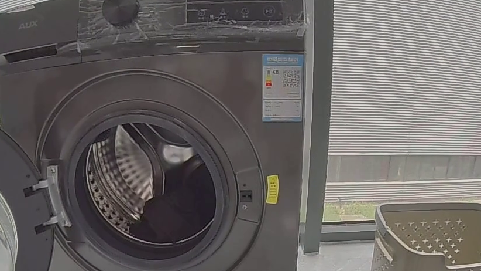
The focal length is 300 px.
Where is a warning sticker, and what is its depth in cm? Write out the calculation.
Position in the image: (284, 71)
Endpoints: (283, 54), (283, 121)
Apparent size = 121 − 54 = 67 px
True size ≈ 10.9 cm
Distance from the camera = focal length × true size / apparent size = 300 × 10.9 / 67 = 48.8 cm
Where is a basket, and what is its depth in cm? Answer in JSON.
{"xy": [478, 250], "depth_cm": 75.8}
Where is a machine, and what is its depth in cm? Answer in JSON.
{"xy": [155, 102], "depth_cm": 49.5}
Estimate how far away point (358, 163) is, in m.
1.179
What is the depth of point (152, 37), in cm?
44.7
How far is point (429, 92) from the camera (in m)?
1.054
